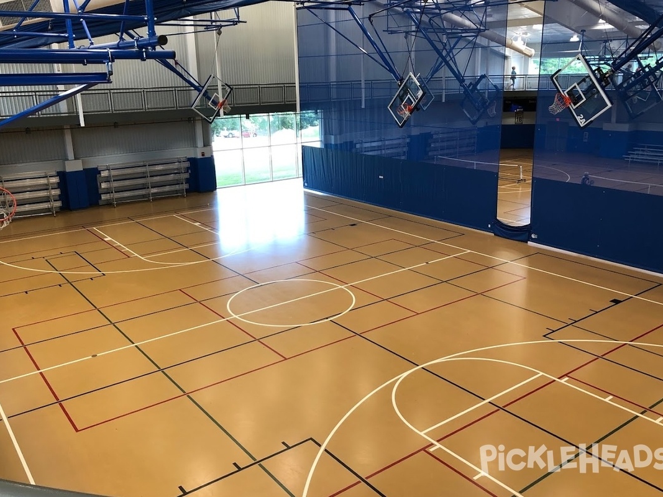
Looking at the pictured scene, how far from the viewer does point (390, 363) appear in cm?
1018

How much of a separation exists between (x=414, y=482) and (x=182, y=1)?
11509mm

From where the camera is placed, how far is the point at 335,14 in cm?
2284

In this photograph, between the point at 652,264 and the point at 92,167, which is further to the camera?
the point at 92,167

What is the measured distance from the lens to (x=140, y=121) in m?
23.9

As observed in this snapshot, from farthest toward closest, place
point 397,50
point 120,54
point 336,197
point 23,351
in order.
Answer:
point 336,197
point 397,50
point 23,351
point 120,54

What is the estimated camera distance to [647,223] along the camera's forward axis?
1418 cm

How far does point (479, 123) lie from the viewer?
18.1 meters

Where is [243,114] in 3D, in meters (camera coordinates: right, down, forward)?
(-3.83, -5.81, 26.35)

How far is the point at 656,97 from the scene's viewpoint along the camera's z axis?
1376 centimetres

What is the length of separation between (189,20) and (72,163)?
8187 mm

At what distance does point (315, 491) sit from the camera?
7156 millimetres

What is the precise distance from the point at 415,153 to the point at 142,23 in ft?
32.6

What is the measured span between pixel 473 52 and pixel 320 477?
47.5 feet

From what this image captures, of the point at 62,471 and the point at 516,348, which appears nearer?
the point at 62,471

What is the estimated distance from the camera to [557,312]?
12.1 metres

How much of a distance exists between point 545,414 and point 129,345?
23.7 feet

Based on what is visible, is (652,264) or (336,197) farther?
(336,197)

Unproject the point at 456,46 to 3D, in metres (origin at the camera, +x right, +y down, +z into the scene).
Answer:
(3.84, -6.22, 18.69)

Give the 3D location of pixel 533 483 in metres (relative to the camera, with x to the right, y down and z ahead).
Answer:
(2.40, 2.79, 7.23)

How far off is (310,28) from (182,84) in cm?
595

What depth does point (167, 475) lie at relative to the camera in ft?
24.6

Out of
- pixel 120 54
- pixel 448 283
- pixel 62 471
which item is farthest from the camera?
pixel 448 283
